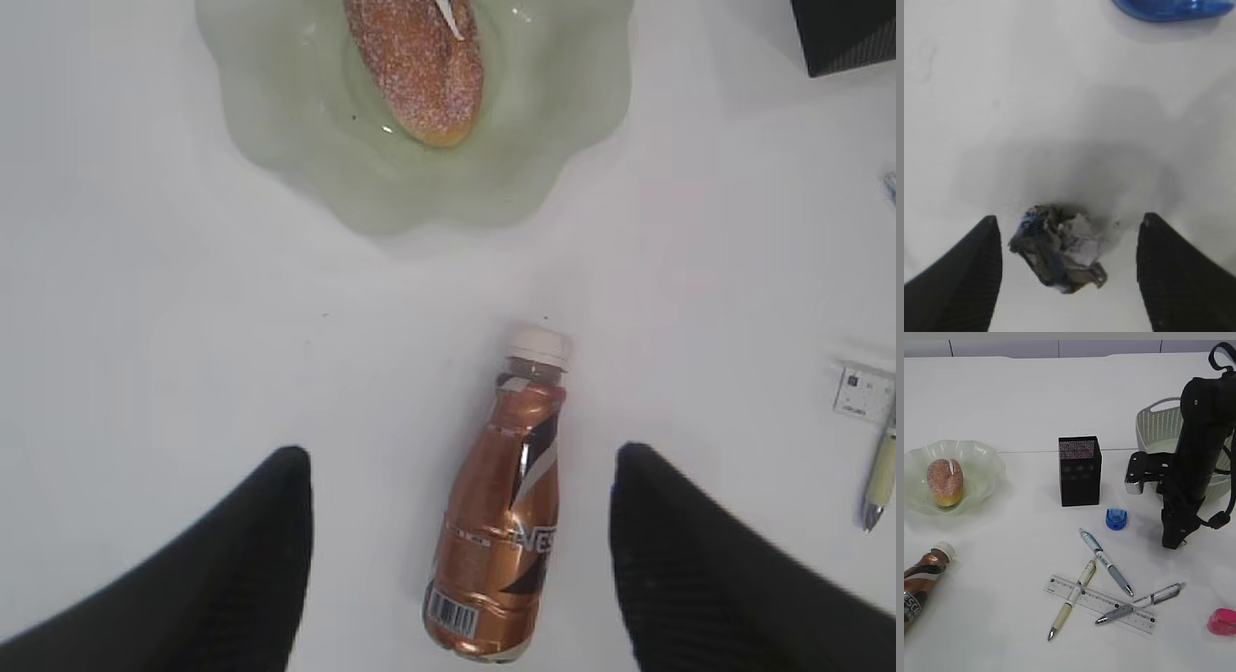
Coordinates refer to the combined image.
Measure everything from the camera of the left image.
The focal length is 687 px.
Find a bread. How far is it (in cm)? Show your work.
Position in the image: (415, 63)
Opposite edges: (370, 73), (483, 73)
Span in the image = 483 − 370 = 113 px
Actual span ≈ 5.8 cm
Depth = focal length × actual span / span in the image = 687 × 5.8 / 113 = 35.3 cm
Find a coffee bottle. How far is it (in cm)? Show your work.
Position in the image: (507, 524)
Opposite edges: (454, 482), (557, 505)
Span in the image = √((557 − 454)² + (505 − 482)²) = 106 px
Actual span ≈ 5.4 cm
Depth = focal length × actual span / span in the image = 687 × 5.4 / 106 = 35.0 cm
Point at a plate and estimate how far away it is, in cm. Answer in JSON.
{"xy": [562, 112], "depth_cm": 36.7}
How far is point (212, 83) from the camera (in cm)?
39.7
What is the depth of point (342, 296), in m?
0.393
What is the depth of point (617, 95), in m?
0.349
